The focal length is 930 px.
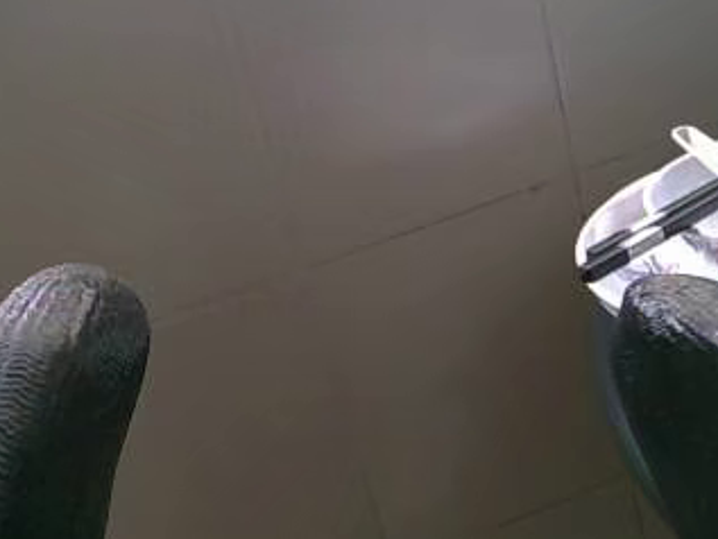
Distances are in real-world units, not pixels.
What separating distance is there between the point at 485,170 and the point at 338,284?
4.89 inches

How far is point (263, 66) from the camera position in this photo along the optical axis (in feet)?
1.802

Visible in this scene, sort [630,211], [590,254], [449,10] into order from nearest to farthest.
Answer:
[590,254]
[630,211]
[449,10]

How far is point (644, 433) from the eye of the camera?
10.0 cm

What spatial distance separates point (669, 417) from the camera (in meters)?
0.093

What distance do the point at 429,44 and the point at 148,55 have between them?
17.5 cm

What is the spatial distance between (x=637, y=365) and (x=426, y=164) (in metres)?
0.513

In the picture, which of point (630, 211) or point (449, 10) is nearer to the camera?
point (630, 211)

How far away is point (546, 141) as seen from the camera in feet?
2.054

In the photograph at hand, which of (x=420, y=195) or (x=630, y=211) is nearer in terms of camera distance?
(x=630, y=211)

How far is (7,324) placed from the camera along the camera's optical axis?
0.260ft

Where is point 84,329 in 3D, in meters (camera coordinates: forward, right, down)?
(0.082, -0.024, 0.005)

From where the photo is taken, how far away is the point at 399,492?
2.261 feet

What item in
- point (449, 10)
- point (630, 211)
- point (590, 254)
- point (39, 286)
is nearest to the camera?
point (39, 286)

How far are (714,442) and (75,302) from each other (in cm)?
5.9

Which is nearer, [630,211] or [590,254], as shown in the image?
[590,254]

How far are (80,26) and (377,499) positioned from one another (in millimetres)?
391

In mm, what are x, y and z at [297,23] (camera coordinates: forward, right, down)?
(547, -37, -148)

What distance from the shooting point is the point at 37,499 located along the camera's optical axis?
67mm

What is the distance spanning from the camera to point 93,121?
0.529 meters

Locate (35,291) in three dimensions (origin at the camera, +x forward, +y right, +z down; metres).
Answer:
(0.086, -0.031, 0.002)

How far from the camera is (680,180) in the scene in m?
0.455
